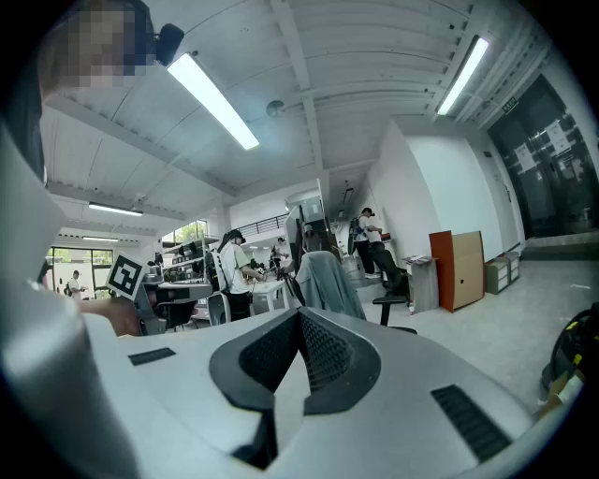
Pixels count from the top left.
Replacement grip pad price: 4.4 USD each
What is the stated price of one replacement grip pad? One replacement grip pad is priced at 4.4 USD.
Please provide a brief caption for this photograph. Gripper view of a busy workspace
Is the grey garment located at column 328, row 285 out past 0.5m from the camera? Yes.
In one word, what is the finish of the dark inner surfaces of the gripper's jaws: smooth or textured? Textured
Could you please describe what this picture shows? A wide-angle view from a gripper shows a bright indoor workspace with several people, desks, chairs and long ceiling lights.
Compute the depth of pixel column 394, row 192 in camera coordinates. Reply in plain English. I'd estimate 2.34m.
